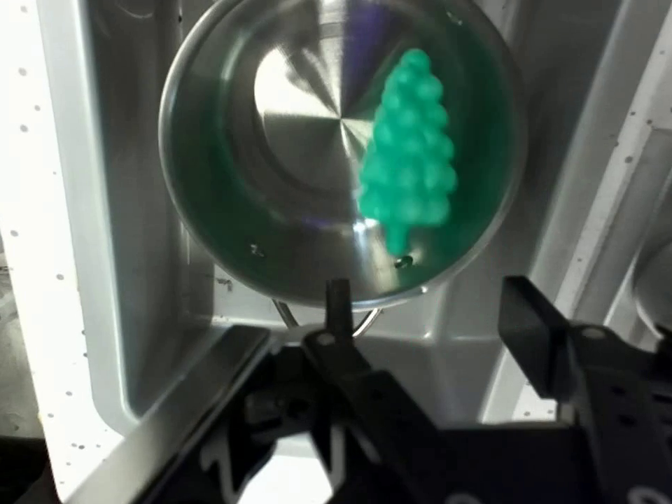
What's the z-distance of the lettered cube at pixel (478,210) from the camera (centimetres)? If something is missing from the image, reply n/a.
n/a
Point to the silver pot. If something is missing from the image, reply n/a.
(310,161)
